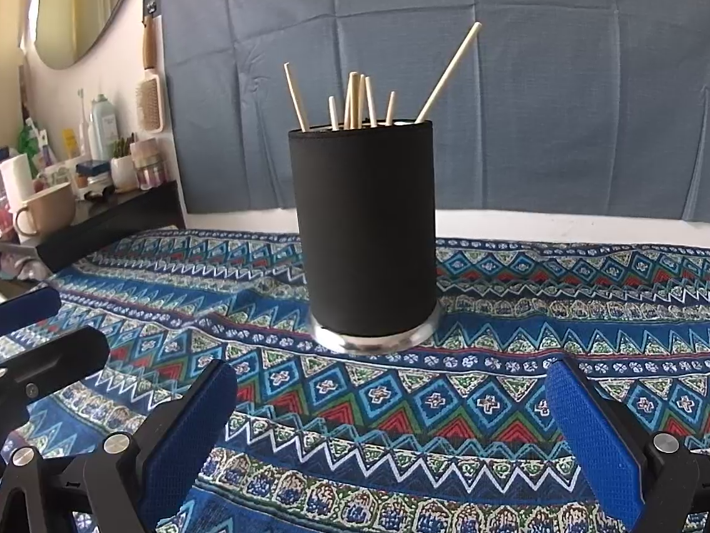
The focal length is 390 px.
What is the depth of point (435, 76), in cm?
50.5
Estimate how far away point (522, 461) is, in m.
0.18
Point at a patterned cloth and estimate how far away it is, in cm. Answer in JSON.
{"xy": [410, 500], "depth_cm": 16.7}
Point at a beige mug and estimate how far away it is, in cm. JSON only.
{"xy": [59, 197], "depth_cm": 44.1}
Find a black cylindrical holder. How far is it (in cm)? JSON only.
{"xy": [364, 188], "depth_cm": 24.6}
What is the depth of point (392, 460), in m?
0.19
